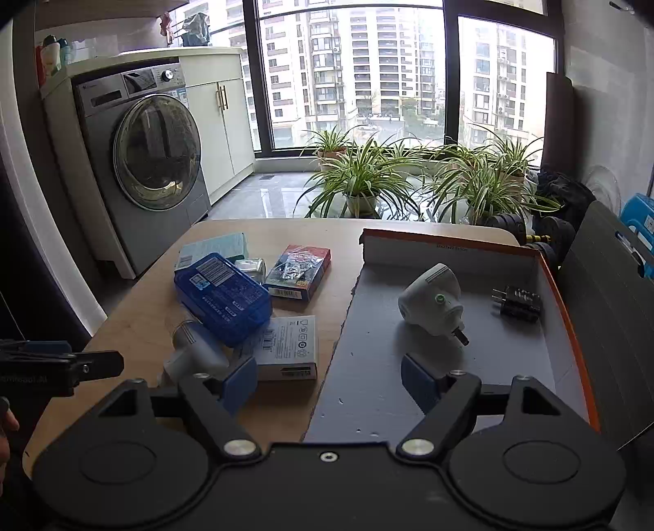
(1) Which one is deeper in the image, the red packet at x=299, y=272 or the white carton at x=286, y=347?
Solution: The red packet
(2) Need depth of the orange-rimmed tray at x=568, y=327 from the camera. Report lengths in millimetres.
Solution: About 217 millimetres
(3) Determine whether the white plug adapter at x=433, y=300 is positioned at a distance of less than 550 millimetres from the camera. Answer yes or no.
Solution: Yes
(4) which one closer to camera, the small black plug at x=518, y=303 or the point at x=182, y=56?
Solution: The small black plug at x=518, y=303
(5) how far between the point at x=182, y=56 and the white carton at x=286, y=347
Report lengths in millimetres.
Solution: About 1468 millimetres
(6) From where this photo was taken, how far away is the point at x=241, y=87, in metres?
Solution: About 1.542 metres
